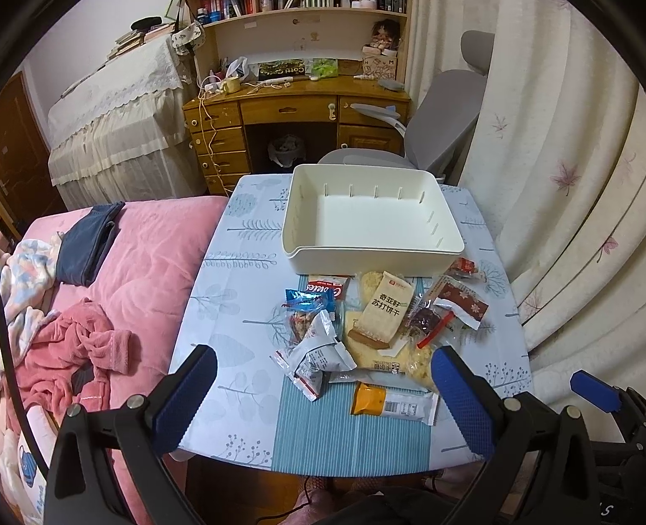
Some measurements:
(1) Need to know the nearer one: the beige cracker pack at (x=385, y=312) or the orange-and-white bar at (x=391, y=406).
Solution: the orange-and-white bar
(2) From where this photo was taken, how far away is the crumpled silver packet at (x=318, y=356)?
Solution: 317 millimeters
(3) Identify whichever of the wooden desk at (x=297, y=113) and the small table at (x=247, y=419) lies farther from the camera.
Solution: the wooden desk
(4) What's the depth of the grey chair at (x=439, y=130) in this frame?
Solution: 714 millimeters
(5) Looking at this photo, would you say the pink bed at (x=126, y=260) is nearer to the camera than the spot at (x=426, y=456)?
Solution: no
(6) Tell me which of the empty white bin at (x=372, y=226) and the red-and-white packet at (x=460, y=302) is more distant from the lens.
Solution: the empty white bin
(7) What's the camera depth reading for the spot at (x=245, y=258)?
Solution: 498 millimeters
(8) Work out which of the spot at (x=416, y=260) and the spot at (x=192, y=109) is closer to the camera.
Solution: the spot at (x=416, y=260)
